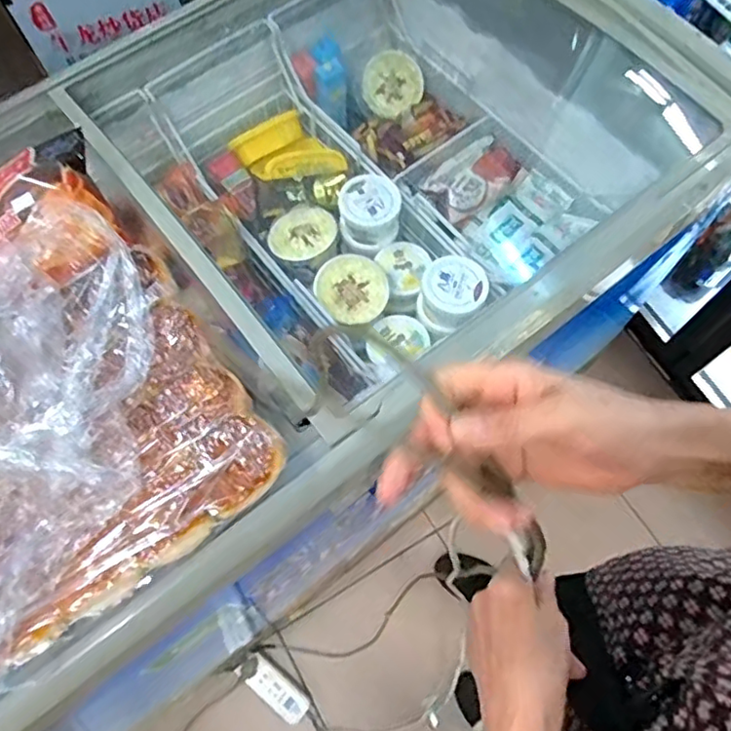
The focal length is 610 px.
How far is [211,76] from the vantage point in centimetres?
90.7

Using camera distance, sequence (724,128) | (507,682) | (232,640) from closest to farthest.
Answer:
(507,682) → (724,128) → (232,640)

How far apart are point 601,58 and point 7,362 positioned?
74.7cm

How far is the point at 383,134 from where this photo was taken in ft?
3.061

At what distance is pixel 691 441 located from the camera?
1.033ft

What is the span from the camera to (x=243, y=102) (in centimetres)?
96.9

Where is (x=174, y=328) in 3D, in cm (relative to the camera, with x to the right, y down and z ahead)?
(-16.5, -3.2, 52.8)

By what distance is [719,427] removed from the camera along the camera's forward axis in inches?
12.53

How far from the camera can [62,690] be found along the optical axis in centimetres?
47.8

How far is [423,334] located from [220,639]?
31.87 inches

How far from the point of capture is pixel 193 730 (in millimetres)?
1234

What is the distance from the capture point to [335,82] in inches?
37.28

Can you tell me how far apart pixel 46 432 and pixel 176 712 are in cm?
103.7

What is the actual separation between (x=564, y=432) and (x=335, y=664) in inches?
43.31

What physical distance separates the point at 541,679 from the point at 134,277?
0.445 meters

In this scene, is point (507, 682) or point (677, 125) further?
point (677, 125)

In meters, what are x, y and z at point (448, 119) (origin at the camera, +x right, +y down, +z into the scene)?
(0.137, -0.403, 0.997)

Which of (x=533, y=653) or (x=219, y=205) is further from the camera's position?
(x=219, y=205)

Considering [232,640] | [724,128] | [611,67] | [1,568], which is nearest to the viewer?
[1,568]

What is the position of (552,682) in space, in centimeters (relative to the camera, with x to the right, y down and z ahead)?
(10.8, 18.4, 35.3)

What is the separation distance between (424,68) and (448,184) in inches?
9.37

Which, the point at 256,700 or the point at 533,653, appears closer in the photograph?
the point at 533,653

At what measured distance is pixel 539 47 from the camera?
828mm
